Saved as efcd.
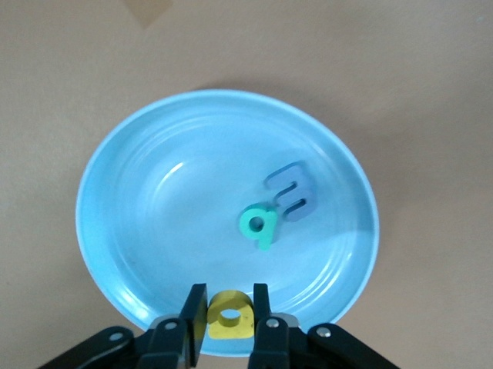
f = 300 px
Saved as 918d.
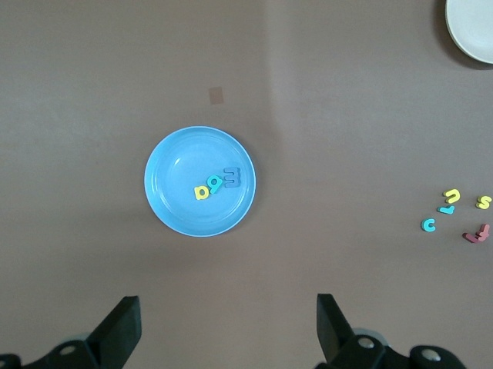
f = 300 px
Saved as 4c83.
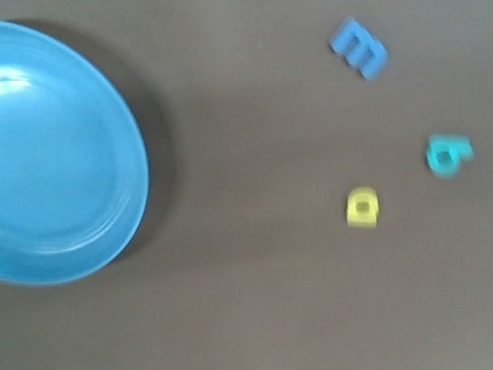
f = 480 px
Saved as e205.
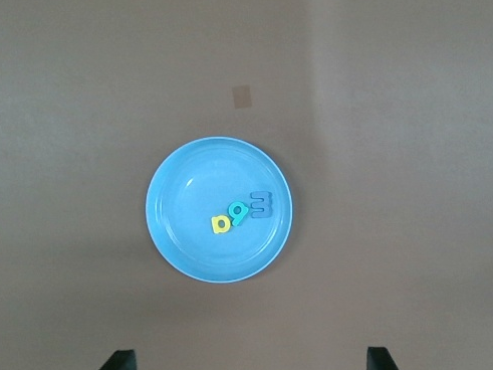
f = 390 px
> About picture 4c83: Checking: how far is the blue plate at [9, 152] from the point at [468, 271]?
0.384 metres.
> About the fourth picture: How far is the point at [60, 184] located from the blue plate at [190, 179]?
0.186 metres.
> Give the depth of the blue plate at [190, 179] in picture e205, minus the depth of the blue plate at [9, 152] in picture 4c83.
0.172 metres.
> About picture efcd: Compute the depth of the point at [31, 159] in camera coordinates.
0.209 metres.
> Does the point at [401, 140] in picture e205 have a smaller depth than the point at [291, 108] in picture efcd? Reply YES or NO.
NO.
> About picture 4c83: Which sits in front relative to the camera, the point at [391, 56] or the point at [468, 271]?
The point at [391, 56].
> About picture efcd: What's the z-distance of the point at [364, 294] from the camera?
0.232 metres.
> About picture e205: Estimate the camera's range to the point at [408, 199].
0.528 metres.
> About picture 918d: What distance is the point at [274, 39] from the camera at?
0.524 metres.
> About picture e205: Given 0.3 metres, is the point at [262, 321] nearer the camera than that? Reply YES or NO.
NO.
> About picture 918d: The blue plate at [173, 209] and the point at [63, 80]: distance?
0.304 metres.
